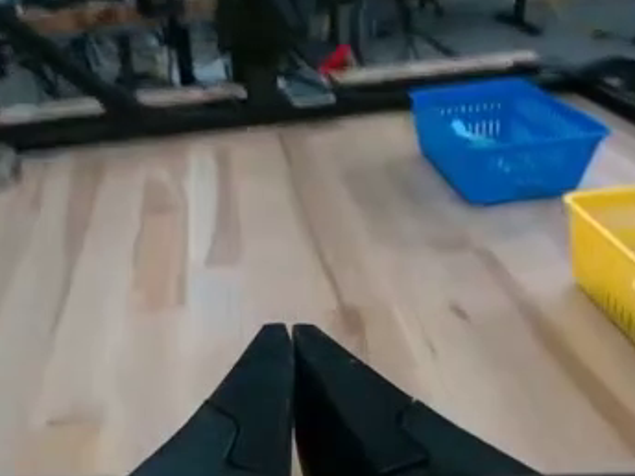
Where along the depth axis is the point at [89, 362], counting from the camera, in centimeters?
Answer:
35.0 cm or so.
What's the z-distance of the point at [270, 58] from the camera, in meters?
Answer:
Approximately 0.675 m.
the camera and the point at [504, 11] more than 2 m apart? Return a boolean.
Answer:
true
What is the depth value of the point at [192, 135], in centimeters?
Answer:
It's about 68.2 cm away.
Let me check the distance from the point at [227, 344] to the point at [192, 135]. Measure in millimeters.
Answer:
About 377 mm.
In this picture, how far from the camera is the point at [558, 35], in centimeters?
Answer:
388.2 cm.
